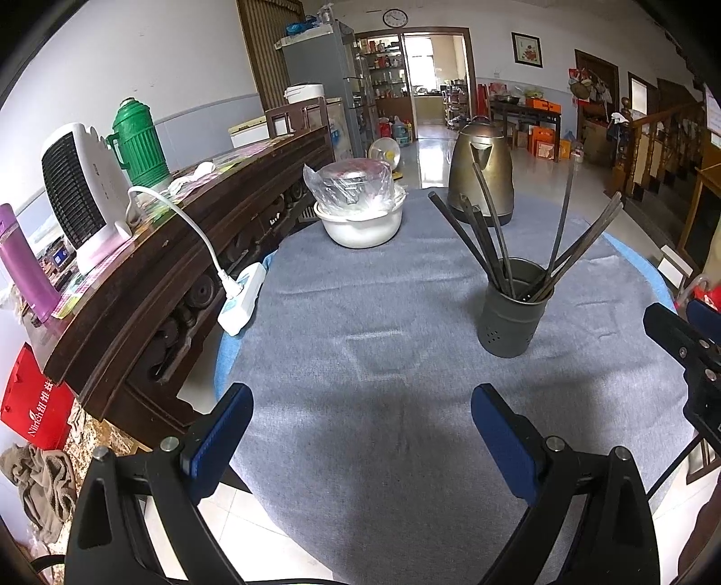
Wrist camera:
(1) Give an estimate of the distance between the wooden sideboard at <157, 251> and the white power strip at <241, 303>.
(A) 9.7 inches (B) 6.3 inches
Solution: (B)
(2) Distance from the spot at <289, 283> to the spot at <152, 441>?
(A) 21.9 inches (B) 14.4 inches
Solution: (B)
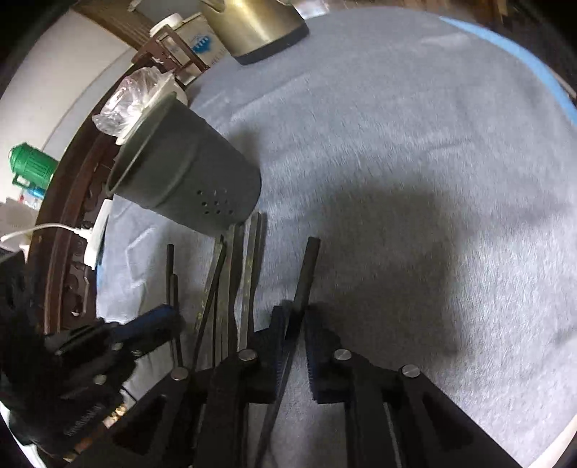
(3) Give an estimate of the distance between the spot at <280, 142> and the spot at <227, 388>.
(A) 3.5 inches (B) 7.4 inches
Solution: (B)
(4) Distance from the spot at <333, 112> to the spot at <150, 190>?
(A) 6.3 inches (B) 11.5 inches (C) 21.3 inches (D) 39.2 inches
Solution: (A)
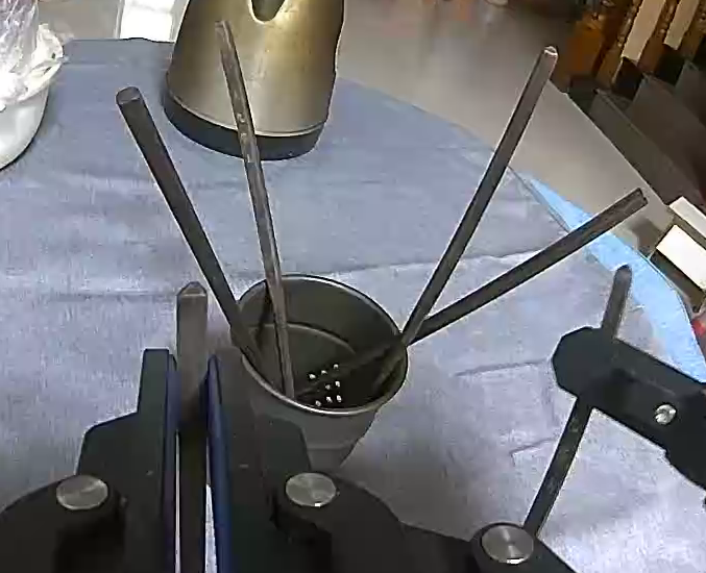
(5) Give an estimate of the distance between the metal cup at <321, 363> and the spot at <614, 138>.
(A) 57.5 inches (B) 113.0 inches
Solution: (B)
(6) Distance from the spot at <404, 342> to the spot at <147, 231>?
(A) 9.3 inches (B) 17.1 inches
Solution: (A)
